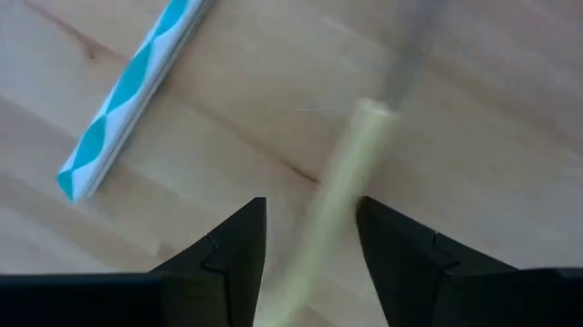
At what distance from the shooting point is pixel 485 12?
0.070m

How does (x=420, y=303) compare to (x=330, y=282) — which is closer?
(x=420, y=303)

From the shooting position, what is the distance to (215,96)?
9.4 centimetres

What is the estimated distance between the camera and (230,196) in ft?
0.360

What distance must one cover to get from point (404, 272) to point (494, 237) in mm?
40

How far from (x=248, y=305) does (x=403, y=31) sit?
0.081 m

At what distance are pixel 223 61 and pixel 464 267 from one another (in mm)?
81

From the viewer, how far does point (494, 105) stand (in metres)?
0.077

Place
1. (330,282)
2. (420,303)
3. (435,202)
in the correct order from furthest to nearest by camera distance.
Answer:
(330,282)
(435,202)
(420,303)

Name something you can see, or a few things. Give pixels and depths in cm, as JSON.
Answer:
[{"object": "pale-handled utensil", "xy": [342, 181], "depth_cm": 9.7}]

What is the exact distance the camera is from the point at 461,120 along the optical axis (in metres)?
0.081

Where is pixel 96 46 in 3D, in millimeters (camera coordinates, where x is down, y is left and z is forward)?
(-38, 64, 96)

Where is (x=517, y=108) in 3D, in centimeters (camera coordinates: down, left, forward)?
(-1.4, -5.9, 7.7)

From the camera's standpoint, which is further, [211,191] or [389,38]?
[211,191]

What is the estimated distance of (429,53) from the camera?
0.076 metres

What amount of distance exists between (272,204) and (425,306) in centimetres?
5.7

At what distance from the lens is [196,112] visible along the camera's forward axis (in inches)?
3.87

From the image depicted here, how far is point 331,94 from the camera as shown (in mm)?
86
